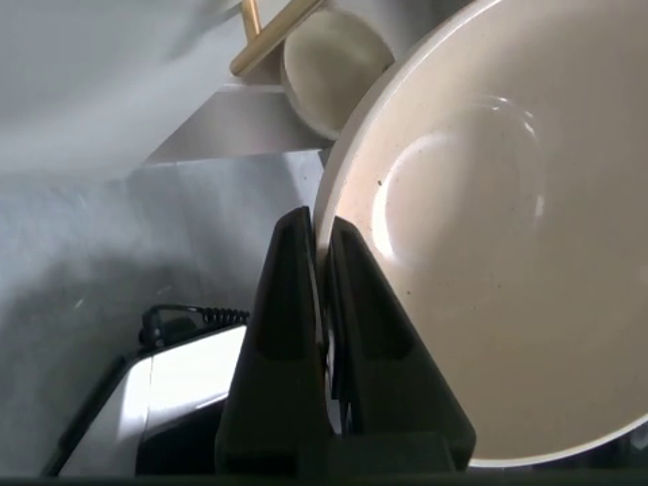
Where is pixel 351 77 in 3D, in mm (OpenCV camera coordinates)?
(32, -196, 529)

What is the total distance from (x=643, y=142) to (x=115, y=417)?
53.9 cm

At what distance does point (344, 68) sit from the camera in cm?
52.6

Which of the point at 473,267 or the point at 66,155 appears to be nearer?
the point at 473,267

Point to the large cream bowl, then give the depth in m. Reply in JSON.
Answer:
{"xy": [528, 230], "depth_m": 0.196}

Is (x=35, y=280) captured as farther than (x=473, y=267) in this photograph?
Yes

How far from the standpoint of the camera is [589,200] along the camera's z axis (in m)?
0.189

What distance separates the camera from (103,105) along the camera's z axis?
0.338 metres

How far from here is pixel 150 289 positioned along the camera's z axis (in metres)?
0.755

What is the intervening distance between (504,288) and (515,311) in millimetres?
11

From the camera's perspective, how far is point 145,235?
0.752m

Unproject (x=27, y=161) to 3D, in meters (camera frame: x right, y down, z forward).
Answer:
(-0.309, -0.086, 0.432)

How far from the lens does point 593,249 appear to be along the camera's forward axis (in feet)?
0.631

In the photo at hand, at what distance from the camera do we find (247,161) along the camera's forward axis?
889 mm

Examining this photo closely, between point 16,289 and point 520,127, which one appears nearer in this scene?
point 520,127

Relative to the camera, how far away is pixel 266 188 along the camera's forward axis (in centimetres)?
90.9

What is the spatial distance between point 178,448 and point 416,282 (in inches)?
18.93

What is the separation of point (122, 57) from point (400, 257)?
0.716 feet
